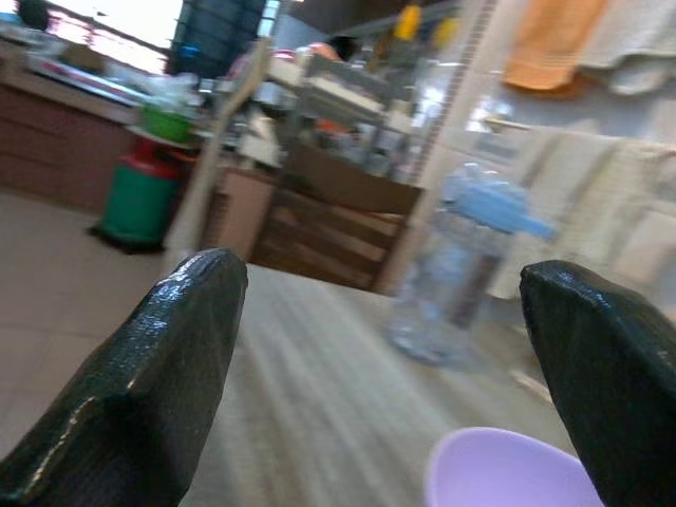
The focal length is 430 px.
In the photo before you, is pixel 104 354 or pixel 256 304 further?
pixel 256 304

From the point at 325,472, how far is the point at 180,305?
221 mm

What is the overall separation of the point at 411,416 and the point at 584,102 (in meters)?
0.91

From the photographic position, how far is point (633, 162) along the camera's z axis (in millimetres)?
779

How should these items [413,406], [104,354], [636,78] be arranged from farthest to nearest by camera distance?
[636,78]
[413,406]
[104,354]

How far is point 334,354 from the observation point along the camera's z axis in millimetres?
396

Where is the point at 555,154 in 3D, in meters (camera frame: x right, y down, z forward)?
(0.472, -0.203, 0.927)

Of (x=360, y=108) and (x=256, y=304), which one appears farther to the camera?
(x=360, y=108)

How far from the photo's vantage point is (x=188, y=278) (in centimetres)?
7.8

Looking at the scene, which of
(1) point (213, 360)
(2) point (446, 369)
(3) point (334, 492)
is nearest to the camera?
(1) point (213, 360)

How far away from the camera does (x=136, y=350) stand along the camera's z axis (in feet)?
0.20

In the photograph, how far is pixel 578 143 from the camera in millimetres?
883

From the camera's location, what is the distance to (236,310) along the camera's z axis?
0.10 metres

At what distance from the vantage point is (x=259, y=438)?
0.26m

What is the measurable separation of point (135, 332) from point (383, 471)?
0.25 metres

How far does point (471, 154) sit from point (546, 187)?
323 millimetres

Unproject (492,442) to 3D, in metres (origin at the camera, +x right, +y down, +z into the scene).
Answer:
(0.084, 0.105, 0.230)

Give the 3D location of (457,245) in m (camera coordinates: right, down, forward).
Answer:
(0.119, -0.002, 0.422)

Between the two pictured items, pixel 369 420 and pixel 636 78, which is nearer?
pixel 369 420

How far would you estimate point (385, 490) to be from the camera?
0.26m

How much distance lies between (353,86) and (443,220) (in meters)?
0.83

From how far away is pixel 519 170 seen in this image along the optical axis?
101.4 centimetres

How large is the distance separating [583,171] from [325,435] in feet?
2.63
